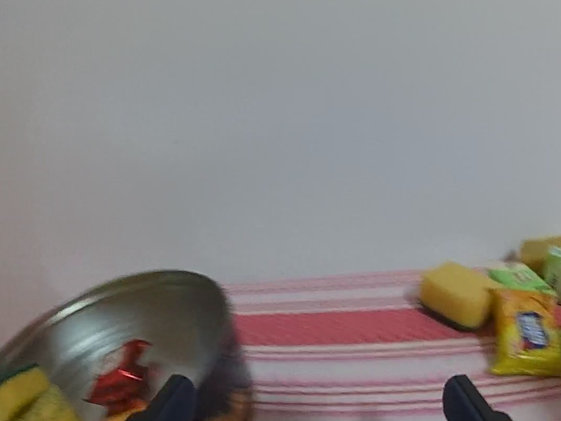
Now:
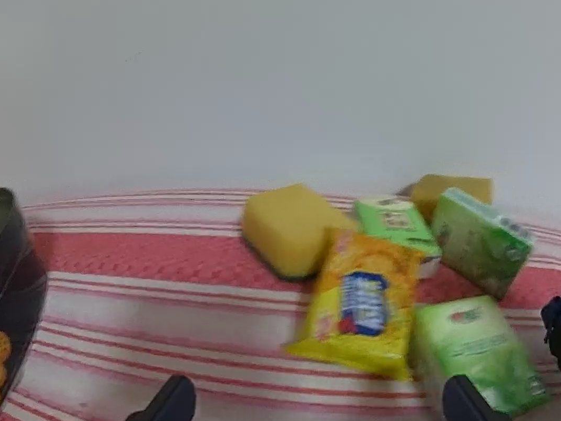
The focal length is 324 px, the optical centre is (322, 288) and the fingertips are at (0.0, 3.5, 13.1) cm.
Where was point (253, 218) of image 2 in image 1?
[432, 289]
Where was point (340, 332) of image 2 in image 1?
[526, 350]
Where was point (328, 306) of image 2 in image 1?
[512, 335]
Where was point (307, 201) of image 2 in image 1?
[464, 272]
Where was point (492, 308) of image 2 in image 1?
out of view
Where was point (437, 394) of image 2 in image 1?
out of view
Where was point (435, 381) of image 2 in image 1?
out of view
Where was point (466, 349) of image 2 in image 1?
out of view
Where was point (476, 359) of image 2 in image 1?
out of view
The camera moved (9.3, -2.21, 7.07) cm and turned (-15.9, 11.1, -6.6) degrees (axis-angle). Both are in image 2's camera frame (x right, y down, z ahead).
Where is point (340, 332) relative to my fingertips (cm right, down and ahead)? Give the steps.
In image 1: (526, 350)
Lens distortion: too large to triangulate
Depth by eye ≈ 15.5 cm
Right of the camera = (x − centre x) × depth / focal length = (340 − 322) × 15.5 / 324 = 0.9 cm
Down from the camera = (y − centre y) × depth / focal length = (332 − 288) × 15.5 / 324 = 2.1 cm
Offset = (right, down, depth) − fingertips = (0.9, 2.1, 15.5) − (0.0, 3.5, 13.1) = (0.9, -1.4, 2.4) cm
Between the fingers? no
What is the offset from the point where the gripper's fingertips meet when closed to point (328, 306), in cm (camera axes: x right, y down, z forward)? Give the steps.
In image 1: (512, 335)
Lens distortion: too large to triangulate
Depth by eye ≈ 16.2 cm
Right of the camera = (x − centre x) × depth / focal length = (328 − 322) × 16.2 / 324 = 0.3 cm
Down from the camera = (y − centre y) × depth / focal length = (306 − 288) × 16.2 / 324 = 0.9 cm
Offset = (right, down, depth) − fingertips = (0.3, 0.9, 16.2) − (0.0, 3.5, 13.1) = (0.3, -2.6, 3.1) cm
Between the fingers? no
